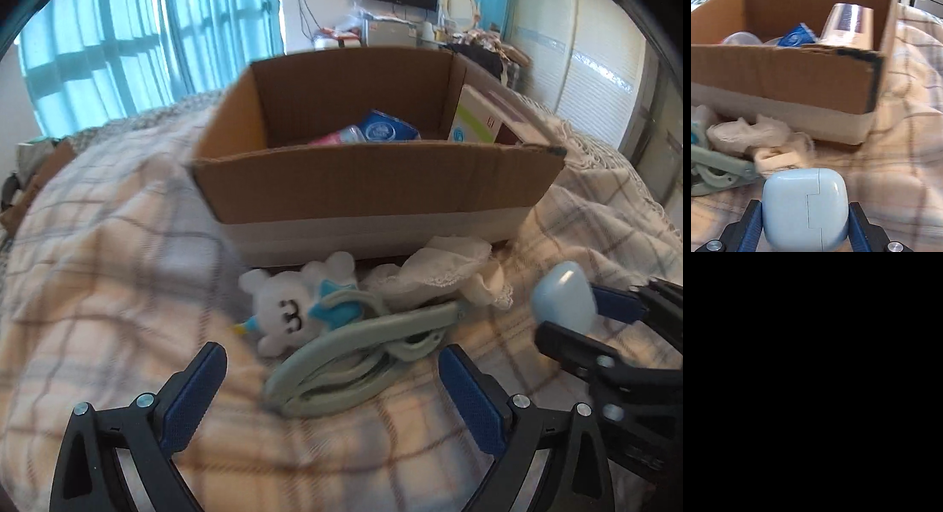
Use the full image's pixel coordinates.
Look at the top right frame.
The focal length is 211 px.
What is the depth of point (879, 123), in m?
0.202
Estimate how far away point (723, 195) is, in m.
0.178
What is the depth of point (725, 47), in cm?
12.6
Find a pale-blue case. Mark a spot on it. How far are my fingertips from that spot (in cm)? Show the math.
Where the fingertips would meet: at (806, 209), depth ≈ 12.9 cm
Pale-blue case: at (805, 212), depth ≈ 10.6 cm
Forward = object depth - fingertip depth = 10.6 - 12.9 = -2.3 cm
Right of the fingertips ≈ -0.1 cm
Down from the fingertips ≈ -0.5 cm
Distance = √(forward² + right² + down²) = √((-2.3)² + (-0.1)² + (-0.5)²) = 2.4 cm
